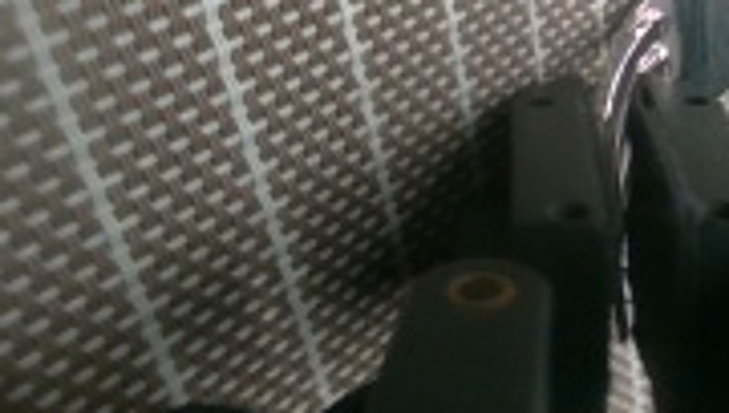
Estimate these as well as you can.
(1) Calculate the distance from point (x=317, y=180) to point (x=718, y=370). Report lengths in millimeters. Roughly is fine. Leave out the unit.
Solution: 39
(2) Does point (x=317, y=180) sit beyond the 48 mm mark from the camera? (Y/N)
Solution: Y.
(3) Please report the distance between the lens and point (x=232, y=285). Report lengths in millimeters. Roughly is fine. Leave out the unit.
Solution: 79
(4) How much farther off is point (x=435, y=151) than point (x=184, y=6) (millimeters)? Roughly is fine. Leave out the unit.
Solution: 23
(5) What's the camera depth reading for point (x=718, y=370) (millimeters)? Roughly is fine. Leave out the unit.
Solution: 73
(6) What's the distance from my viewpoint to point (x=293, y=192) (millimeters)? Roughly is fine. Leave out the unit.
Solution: 80
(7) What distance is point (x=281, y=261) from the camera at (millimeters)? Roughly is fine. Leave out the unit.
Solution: 82
